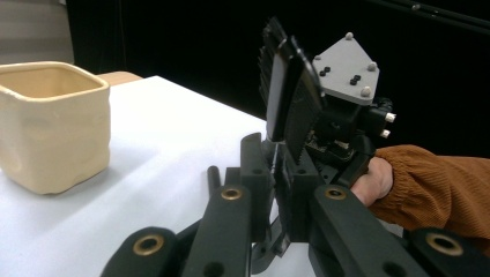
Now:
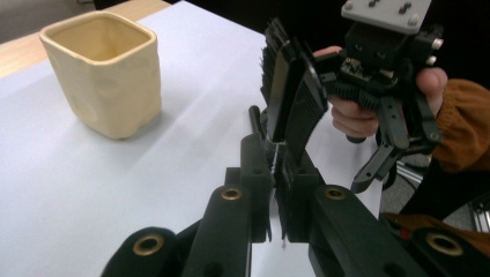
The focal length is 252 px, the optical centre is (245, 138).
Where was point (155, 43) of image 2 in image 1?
[106, 91]
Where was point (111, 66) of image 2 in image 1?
[47, 104]
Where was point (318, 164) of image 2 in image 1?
hidden
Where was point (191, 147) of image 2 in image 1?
[135, 206]
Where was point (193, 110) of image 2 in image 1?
[146, 168]
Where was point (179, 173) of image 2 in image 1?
[114, 236]
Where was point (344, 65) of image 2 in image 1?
hidden
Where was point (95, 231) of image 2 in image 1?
out of view
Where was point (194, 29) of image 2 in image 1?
[162, 98]
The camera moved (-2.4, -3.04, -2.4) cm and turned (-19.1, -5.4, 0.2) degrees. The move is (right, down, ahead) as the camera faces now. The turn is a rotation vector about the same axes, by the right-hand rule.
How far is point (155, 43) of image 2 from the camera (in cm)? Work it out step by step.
In image 1: (106, 91)
Lens distortion: small
With the camera's turn undone = (106, 91) rotated by (19.1, 5.4, -0.2) degrees = (120, 0)
Shift in y = 0 - 43 = -43 px
Pixels from centre = 0 - 138 = -138 px
Depth = (focal length * move down - pixels from centre * move ahead) / shift = (252 * (-3.04) - (-138) * (-2.4)) / (-43) = (-766.08 - 331.2) / (-43) = -1097.28 / (-43) = 25.5 cm
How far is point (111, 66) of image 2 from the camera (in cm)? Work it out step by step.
In image 1: (47, 104)
Lens distortion: small
With the camera's turn undone = (47, 104) rotated by (19.1, 5.4, -0.2) degrees = (65, 17)
Shift in y = 17 - 66 = -49 px
Pixels from centre = 17 - 138 = -121 px
Depth = (focal length * move down - pixels from centre * move ahead) / shift = (252 * (-3.04) - (-121) * (-2.4)) / (-49) = (-766.08 - 290.4) / (-49) = -1056.48 / (-49) = 21.6 cm
